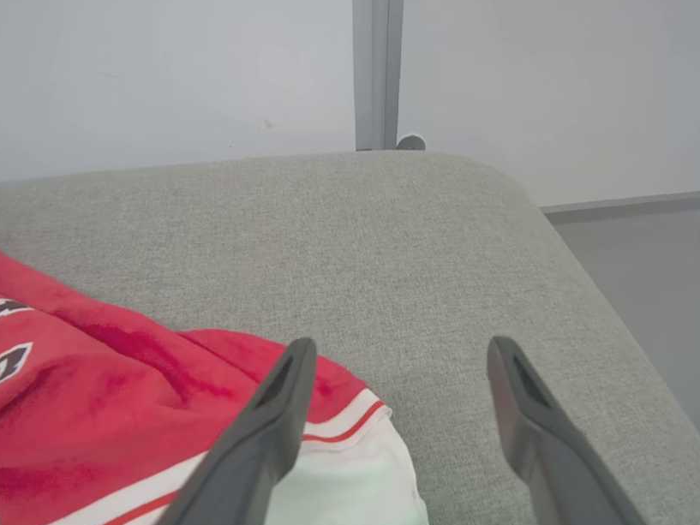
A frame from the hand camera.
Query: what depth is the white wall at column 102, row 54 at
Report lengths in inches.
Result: 16.8in
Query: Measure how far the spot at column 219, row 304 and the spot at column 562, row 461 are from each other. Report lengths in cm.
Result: 20.7cm
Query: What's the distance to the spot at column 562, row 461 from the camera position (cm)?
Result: 6.9cm
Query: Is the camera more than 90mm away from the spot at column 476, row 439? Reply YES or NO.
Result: YES
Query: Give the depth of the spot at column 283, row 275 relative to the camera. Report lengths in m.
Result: 0.261m
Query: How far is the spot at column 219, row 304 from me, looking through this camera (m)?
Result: 0.244m
